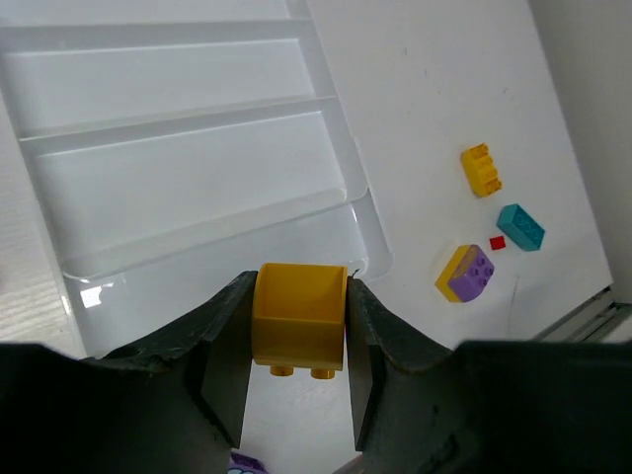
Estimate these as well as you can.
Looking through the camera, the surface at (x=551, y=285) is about 542 mm away.
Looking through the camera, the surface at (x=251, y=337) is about 131 mm away.
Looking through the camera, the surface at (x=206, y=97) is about 350 mm away.
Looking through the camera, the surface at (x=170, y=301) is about 316 mm away.
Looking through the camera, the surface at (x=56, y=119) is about 294 mm away.
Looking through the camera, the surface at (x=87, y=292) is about 289 mm away.
